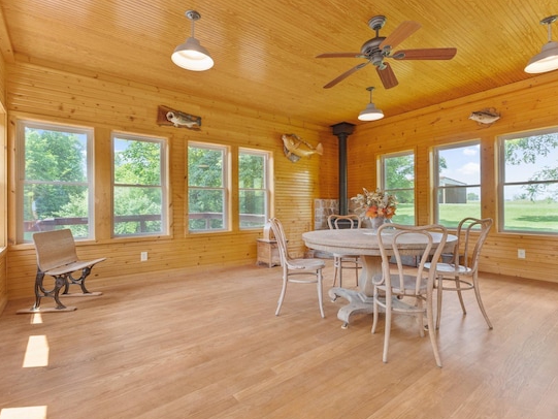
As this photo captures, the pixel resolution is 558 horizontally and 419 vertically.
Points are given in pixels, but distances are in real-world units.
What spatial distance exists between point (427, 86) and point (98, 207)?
16.5 ft

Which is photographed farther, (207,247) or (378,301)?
(207,247)

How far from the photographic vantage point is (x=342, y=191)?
639cm

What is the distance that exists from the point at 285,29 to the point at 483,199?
4.01 metres

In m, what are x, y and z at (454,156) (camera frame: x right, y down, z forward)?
(3.03, -0.92, 5.16)

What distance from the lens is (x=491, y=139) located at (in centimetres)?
467

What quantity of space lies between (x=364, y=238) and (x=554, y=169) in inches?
142

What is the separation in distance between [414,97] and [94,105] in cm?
482

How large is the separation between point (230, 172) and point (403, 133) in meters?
3.40

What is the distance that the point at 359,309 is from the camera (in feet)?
9.06

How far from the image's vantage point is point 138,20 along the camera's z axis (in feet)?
9.25

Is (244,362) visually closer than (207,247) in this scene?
Yes

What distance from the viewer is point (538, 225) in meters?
4.30

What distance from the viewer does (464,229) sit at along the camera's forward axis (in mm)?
4843

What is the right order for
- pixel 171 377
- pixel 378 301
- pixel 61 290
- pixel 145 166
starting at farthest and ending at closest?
pixel 145 166
pixel 61 290
pixel 378 301
pixel 171 377

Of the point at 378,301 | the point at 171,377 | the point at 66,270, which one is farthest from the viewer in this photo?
the point at 66,270

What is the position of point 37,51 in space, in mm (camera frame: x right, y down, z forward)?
(-2776, -1821, 3373)

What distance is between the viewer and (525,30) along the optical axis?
3.06 m

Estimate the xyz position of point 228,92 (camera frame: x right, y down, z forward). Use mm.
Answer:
(-800, -1854, 4684)

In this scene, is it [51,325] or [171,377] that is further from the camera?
[51,325]

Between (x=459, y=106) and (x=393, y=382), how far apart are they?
4.83 metres

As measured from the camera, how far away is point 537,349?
221 centimetres

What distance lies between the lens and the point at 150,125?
14.3 ft
